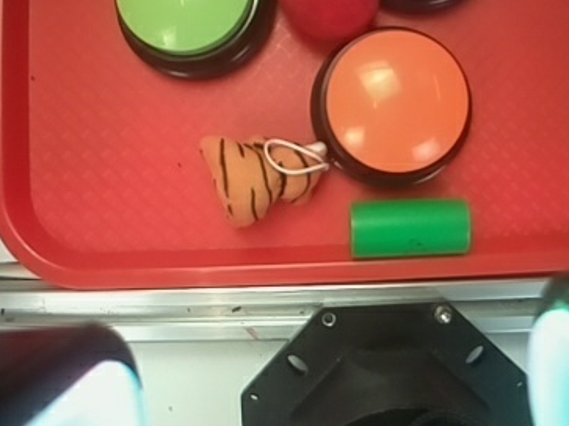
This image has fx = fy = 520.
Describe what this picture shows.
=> A red tray holds green and orange push buttons, a striped orange soft toy with a white loop, a green cylinder and a round red object, with black gripper parts in front of it.
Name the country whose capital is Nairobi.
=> Nairobi is the capital of Kenya.
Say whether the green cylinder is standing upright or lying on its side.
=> lying on its side
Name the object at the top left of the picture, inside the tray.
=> a green push button
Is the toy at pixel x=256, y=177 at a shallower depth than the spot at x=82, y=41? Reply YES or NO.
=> YES
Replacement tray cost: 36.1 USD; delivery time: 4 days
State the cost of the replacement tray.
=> The replacement tray costs 36.1 USD.
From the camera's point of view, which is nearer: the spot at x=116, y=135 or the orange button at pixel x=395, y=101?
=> orange button at pixel x=395, y=101
